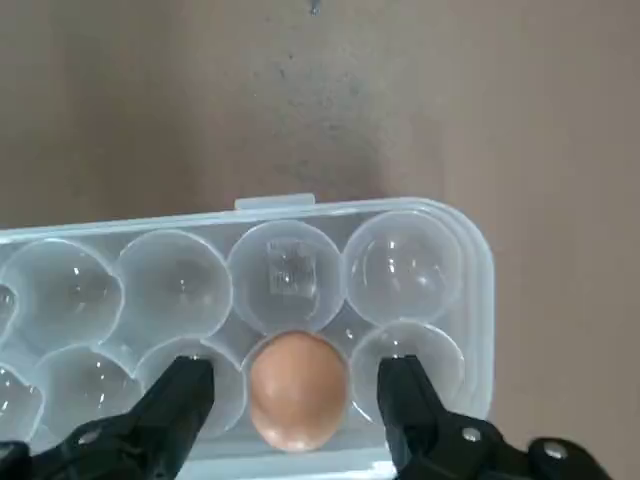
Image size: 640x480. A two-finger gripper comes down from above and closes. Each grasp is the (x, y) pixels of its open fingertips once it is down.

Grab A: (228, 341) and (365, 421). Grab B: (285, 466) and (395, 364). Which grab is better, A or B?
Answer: A

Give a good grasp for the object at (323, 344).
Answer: [[223, 367], [372, 393]]

